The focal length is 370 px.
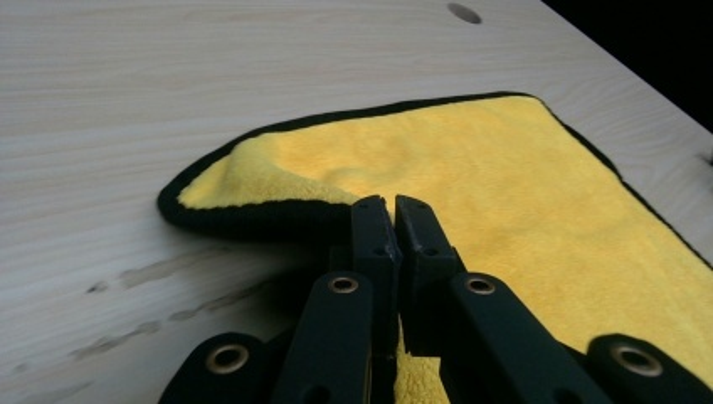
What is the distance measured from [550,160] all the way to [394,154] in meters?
0.151

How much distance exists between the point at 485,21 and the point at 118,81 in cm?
43.7

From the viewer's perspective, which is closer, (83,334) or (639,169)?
(83,334)

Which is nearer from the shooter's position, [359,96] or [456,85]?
[359,96]

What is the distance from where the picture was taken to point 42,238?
0.151 m

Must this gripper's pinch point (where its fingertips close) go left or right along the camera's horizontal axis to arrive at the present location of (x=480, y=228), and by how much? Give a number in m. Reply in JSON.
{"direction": "right", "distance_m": 0.069}

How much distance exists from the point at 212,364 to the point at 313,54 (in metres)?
0.287

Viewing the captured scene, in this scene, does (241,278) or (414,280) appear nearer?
(414,280)

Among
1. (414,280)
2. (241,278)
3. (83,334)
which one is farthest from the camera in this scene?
(241,278)

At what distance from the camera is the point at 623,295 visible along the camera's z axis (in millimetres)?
236

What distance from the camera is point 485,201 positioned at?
0.250 metres

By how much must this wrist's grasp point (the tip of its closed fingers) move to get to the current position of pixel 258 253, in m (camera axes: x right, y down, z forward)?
(-0.058, 0.017, 0.064)

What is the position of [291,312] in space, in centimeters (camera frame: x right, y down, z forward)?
(-3.0, 5.0, 16.6)

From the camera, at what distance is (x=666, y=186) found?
0.358 meters

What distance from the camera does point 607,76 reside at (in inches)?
19.57

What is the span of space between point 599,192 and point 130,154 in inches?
13.37

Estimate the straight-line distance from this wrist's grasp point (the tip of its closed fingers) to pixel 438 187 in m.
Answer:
0.138

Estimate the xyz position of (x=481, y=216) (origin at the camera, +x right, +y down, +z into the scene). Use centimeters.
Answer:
(8.2, 0.9, 24.0)

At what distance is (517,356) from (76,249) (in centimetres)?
17.3

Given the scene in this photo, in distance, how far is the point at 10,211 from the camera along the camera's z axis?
6.05 inches

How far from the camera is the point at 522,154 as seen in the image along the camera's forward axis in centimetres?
30.2

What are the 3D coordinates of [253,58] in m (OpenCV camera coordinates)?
(-0.078, -0.108, 0.273)

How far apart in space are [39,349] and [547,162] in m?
0.337

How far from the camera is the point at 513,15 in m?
0.524

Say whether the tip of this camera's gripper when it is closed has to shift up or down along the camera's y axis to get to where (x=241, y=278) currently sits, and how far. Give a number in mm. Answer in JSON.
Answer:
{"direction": "down", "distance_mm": 28}

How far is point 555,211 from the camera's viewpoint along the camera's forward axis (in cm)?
26.8

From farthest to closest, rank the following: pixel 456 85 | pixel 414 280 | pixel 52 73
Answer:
pixel 456 85 → pixel 52 73 → pixel 414 280
